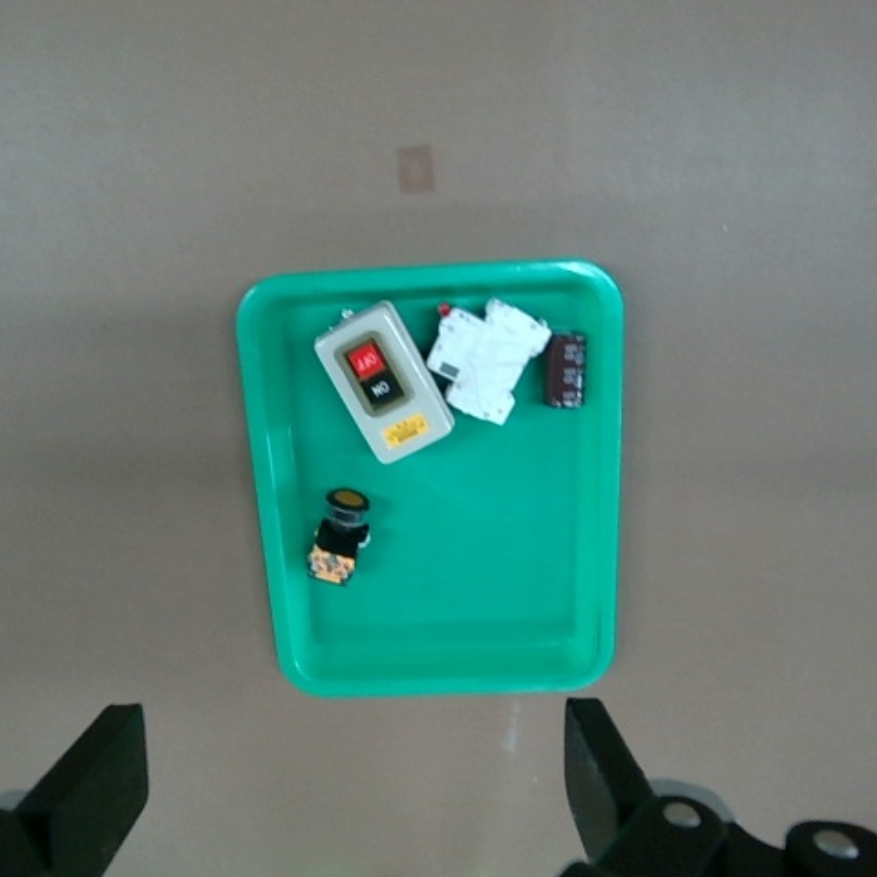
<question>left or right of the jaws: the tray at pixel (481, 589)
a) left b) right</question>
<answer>b)</answer>
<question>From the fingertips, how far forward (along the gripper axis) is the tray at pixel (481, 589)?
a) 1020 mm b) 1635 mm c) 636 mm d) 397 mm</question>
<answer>d)</answer>
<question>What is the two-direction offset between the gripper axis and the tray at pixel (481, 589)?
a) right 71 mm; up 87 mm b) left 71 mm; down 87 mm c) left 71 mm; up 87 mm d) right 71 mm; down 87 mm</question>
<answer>d)</answer>
